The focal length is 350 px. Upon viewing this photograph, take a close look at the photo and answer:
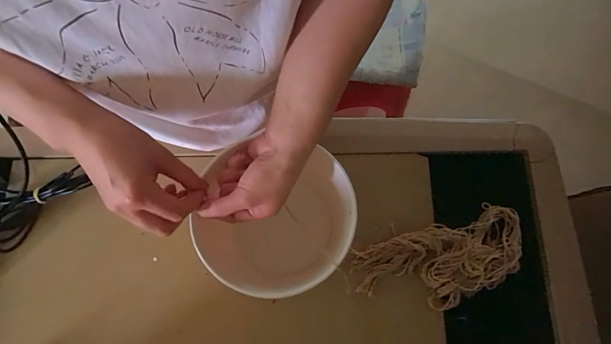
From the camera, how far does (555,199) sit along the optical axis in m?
0.473

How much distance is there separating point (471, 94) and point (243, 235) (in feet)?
4.884

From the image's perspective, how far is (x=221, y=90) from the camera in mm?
347

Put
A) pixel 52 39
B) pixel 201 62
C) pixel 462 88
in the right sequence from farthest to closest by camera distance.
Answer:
pixel 462 88 > pixel 201 62 > pixel 52 39

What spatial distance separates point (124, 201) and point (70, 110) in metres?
0.085

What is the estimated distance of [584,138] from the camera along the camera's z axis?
1.219 metres

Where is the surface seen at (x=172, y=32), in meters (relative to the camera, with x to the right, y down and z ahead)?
(-0.098, -0.102, 0.258)

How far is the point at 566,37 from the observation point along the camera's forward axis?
50.36 inches

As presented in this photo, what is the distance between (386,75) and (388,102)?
0.432 ft

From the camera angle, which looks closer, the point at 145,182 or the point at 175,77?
the point at 145,182

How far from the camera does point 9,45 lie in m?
0.240

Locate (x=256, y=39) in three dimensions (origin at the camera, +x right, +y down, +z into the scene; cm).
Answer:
(-4.3, -11.4, 30.2)

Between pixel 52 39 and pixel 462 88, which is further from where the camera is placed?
pixel 462 88

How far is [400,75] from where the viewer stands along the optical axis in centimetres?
81.6

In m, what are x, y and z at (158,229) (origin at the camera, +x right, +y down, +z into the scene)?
(-0.130, 0.051, 0.311)

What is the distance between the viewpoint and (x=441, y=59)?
1.704 metres

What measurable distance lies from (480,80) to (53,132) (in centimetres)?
166.4

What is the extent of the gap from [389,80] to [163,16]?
25.85 inches

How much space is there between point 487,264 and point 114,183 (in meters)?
0.438

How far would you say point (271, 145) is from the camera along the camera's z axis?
0.324 meters

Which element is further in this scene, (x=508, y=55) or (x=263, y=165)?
(x=508, y=55)

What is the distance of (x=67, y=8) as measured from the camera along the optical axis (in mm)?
227

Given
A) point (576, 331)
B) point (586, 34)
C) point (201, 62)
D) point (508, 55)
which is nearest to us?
point (201, 62)
